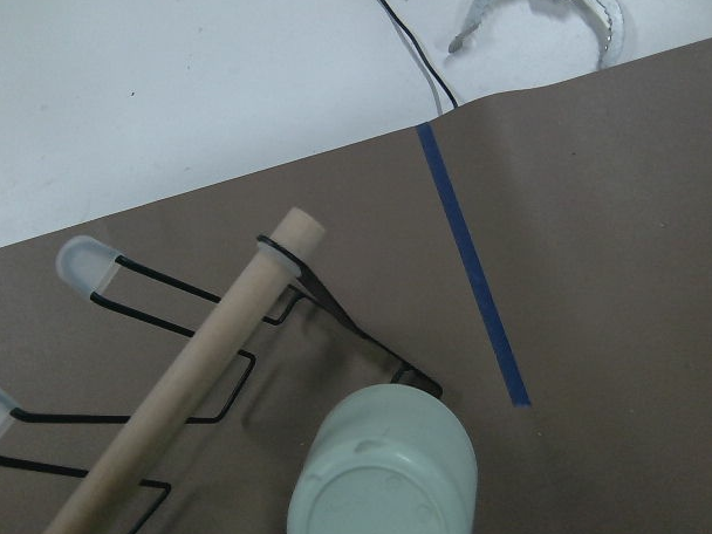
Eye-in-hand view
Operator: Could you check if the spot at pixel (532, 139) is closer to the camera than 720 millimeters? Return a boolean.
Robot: True
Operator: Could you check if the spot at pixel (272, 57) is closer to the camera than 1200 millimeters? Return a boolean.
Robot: True
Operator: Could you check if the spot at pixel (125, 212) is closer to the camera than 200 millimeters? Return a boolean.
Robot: False
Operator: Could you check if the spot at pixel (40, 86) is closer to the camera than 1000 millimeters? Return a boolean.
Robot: True
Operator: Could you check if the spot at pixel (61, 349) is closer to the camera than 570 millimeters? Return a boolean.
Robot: True
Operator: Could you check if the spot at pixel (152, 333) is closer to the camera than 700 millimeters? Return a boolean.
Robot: True
